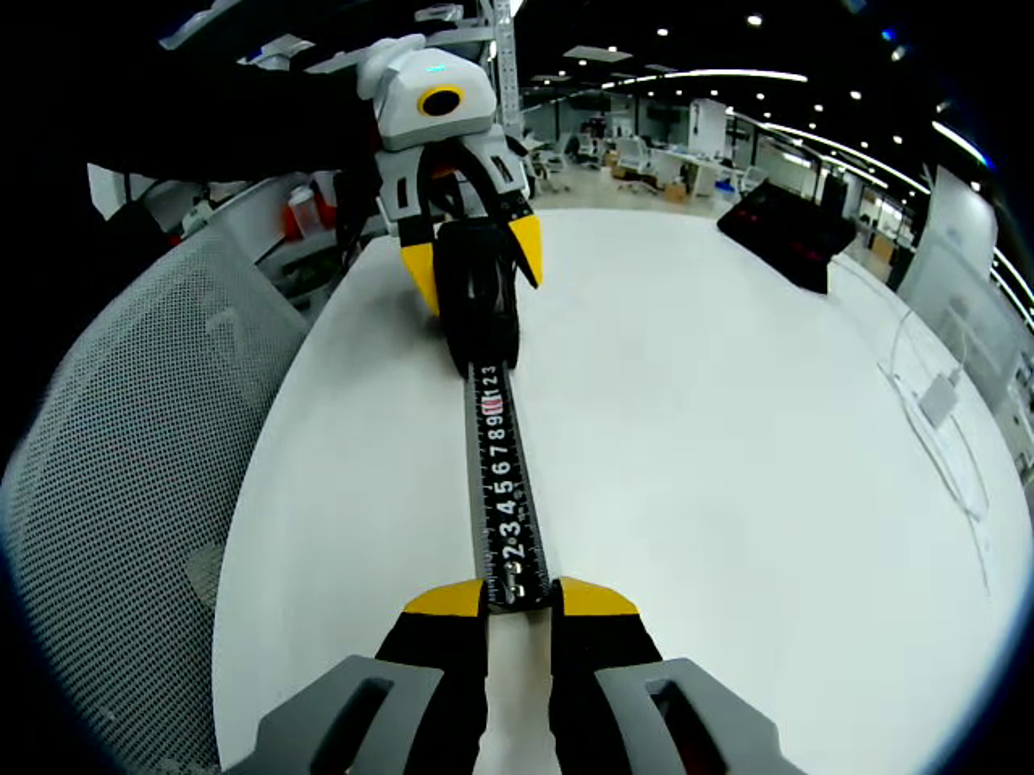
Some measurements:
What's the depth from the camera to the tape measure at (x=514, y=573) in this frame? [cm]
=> 11.7 centimeters
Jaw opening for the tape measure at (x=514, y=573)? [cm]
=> 2.5 centimeters
